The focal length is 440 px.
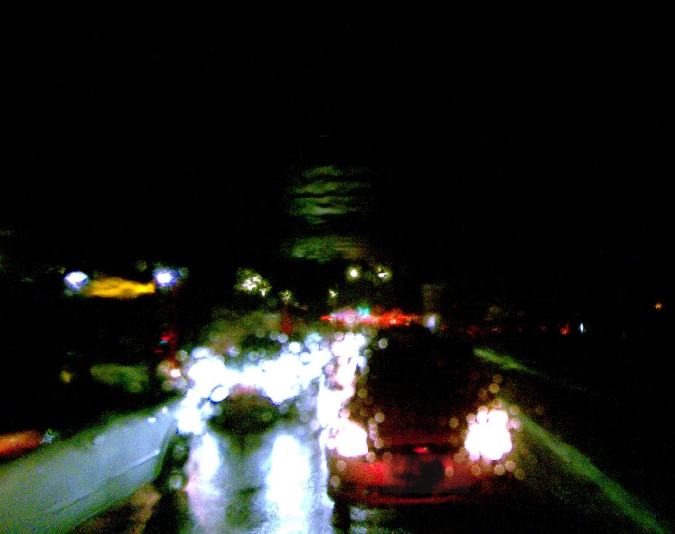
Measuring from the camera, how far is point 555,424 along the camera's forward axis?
19.5 ft

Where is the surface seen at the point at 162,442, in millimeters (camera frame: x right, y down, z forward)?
(-1595, 1627, 4303)

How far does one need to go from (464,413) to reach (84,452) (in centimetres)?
297

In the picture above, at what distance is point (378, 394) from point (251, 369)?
157 inches

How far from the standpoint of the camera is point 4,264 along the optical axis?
1507cm

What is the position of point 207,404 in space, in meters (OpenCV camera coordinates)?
(-2.28, 2.46, 8.28)

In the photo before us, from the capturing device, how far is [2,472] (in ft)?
8.69

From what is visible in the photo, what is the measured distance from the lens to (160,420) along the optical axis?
14.3 ft

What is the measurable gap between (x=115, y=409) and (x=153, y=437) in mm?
479

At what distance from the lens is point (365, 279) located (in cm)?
8087

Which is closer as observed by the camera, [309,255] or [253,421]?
[253,421]

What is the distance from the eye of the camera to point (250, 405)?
8.33 meters

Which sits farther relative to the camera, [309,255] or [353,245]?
[309,255]

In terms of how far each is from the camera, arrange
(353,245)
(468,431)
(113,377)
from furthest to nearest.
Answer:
(353,245), (113,377), (468,431)

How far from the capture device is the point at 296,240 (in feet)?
60.7

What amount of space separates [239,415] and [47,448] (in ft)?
18.1

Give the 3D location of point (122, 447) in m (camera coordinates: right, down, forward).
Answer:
(-1.69, 1.44, 3.76)

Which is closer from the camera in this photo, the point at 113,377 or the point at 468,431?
the point at 468,431

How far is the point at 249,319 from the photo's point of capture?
8.56 metres

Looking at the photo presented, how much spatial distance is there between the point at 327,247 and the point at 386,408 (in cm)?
1539

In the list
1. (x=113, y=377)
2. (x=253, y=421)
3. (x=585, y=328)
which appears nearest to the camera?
(x=113, y=377)

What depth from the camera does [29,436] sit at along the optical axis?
3063 mm

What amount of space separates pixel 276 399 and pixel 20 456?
568cm
